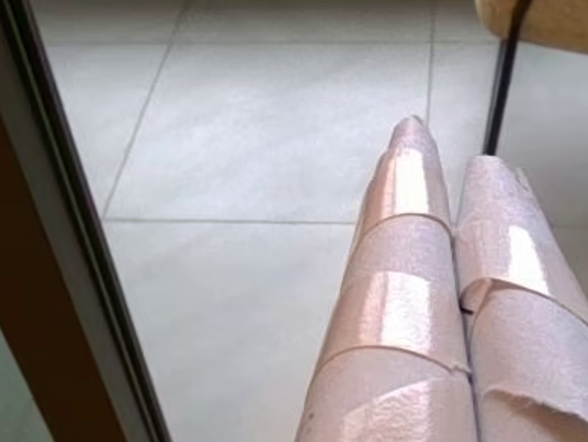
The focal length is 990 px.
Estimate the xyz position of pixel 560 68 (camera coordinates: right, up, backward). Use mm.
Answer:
(583, 327, -2116)

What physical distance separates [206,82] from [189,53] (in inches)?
4.80

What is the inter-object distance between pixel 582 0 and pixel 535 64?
0.664 m

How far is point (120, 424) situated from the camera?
1.044 meters

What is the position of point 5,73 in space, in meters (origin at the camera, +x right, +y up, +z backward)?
(-0.218, 0.110, -0.770)

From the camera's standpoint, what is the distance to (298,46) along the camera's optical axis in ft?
7.482

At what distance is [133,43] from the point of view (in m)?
2.355

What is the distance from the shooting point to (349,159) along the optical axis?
1970 millimetres

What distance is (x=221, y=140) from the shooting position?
205.6cm

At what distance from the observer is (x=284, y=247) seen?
1.807 meters

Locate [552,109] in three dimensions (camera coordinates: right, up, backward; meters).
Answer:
(0.541, 0.227, -2.016)

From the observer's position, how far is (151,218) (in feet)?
6.263

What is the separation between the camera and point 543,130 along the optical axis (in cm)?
197.0

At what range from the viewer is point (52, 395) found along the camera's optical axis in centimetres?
101.6
